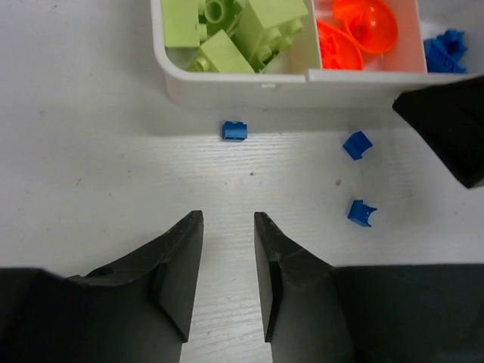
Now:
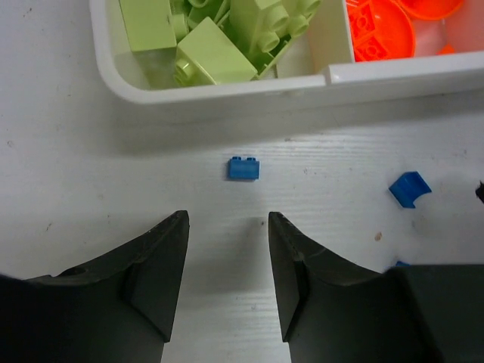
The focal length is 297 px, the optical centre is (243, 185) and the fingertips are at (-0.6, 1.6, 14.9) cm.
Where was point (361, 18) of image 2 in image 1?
[326, 45]
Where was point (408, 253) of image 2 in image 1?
[360, 193]
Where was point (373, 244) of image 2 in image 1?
[335, 188]
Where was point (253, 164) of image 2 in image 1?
[242, 128]
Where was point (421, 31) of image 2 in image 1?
[367, 60]
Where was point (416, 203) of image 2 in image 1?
[363, 155]
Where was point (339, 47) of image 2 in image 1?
[313, 60]
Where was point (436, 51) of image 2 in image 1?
[377, 69]
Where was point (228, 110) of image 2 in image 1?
[231, 96]
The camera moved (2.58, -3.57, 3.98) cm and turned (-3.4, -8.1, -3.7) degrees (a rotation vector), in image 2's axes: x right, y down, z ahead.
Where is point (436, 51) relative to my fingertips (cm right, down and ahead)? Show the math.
Same point in image 1: (377, 69)
Lens distortion: small
With the camera's turn undone = (377, 69) rotated by (3.4, 8.1, 3.7) degrees = (445, 49)
Shift in x = 445 - 436 = 9 px, too small to triangulate
Depth by eye ≈ 17.6 cm
Right of the camera ≈ 11.6 cm
Down from the camera ≈ -8.1 cm
Offset = (right, down, depth) - fingertips = (11.6, -8.1, 17.6) - (-0.6, 1.6, 14.9) = (12.2, -9.7, 2.7) cm
If I closed now, would that point be between the fingertips? no
